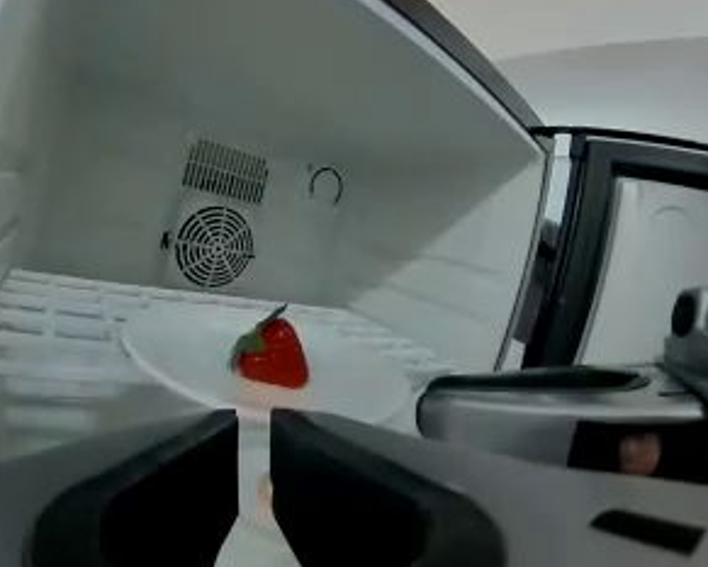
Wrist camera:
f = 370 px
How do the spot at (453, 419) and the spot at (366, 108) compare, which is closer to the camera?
The spot at (453, 419) is closer to the camera.
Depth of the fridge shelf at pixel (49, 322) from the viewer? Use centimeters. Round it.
The fridge shelf at pixel (49, 322) sits about 15cm away.
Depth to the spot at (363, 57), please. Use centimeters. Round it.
I'd say 19cm.
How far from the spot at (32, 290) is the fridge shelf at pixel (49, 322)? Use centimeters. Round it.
5cm
